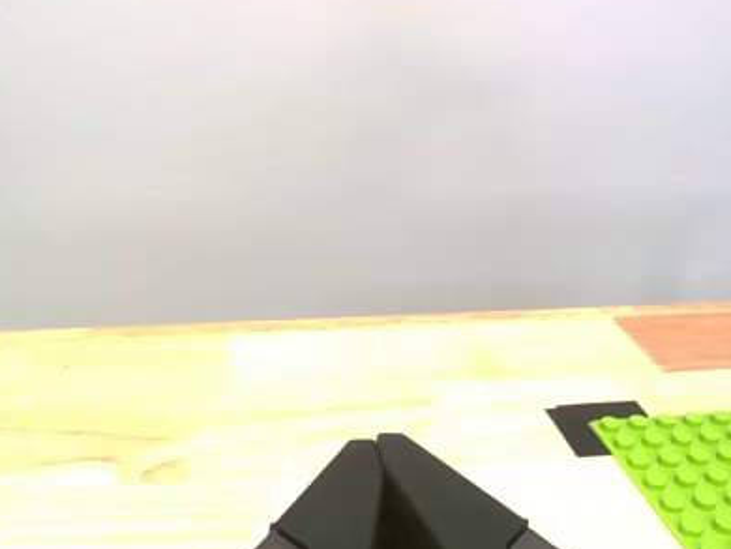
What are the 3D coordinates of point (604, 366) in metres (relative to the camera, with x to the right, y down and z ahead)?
(0.148, 0.058, 0.469)

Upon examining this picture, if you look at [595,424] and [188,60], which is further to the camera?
[188,60]

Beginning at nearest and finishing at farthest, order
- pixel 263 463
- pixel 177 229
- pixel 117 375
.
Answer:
pixel 263 463, pixel 117 375, pixel 177 229

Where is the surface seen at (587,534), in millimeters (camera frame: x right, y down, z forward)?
(98, 116, 327)

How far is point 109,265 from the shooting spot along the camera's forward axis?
100.4 cm

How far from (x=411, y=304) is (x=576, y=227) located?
0.264 meters

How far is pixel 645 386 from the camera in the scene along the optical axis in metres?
0.447

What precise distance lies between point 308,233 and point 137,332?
1.872 feet

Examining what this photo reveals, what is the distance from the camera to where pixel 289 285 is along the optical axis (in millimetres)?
1066

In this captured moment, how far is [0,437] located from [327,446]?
0.567 ft

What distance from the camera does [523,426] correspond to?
40.3 centimetres

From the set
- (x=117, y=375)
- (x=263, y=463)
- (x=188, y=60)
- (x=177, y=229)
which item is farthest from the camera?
(x=177, y=229)

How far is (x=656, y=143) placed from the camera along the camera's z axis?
1.084 m

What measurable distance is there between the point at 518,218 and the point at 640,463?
29.30 inches

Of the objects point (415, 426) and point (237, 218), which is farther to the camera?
point (237, 218)

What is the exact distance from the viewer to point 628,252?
45.09 inches

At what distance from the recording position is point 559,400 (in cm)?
42.9

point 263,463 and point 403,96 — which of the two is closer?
point 263,463

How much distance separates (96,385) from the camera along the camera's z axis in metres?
0.421

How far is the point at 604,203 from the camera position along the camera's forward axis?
110.6cm

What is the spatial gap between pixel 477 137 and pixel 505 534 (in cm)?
99.2

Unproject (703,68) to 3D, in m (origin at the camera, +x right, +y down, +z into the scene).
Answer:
(0.453, -0.275, 1.052)

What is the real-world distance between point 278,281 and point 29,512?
750 mm
